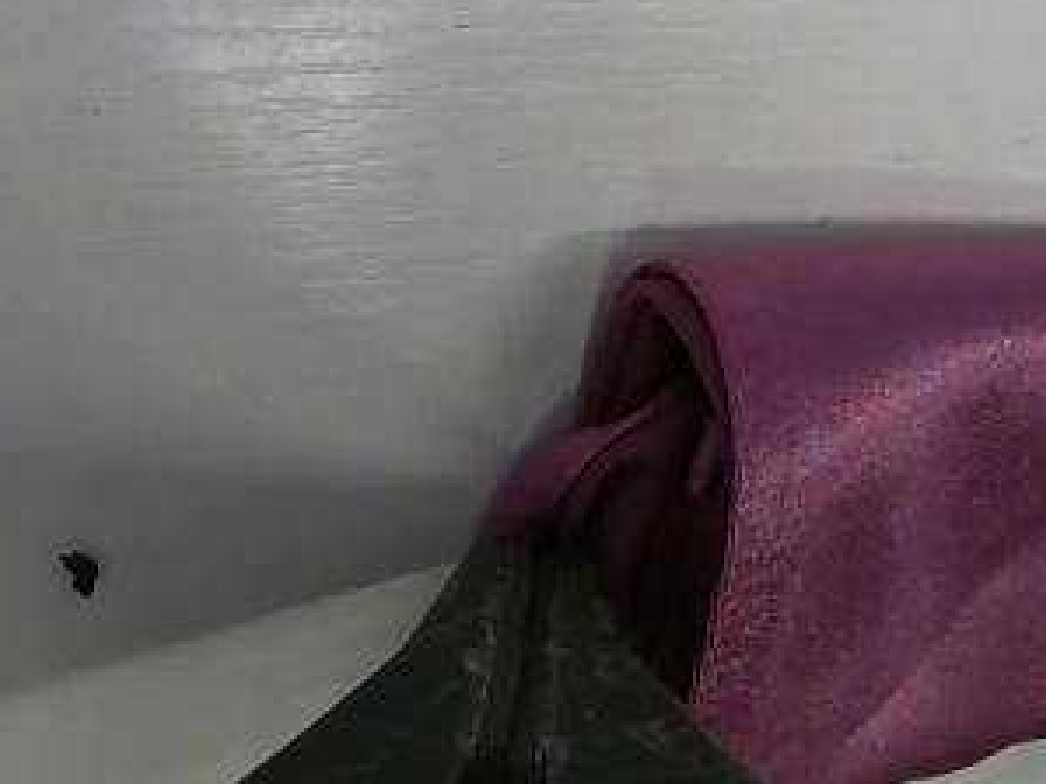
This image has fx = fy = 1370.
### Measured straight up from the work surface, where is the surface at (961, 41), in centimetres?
Its height is 0.0 centimeters.

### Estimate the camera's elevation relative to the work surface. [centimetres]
It's 10.3 centimeters up.

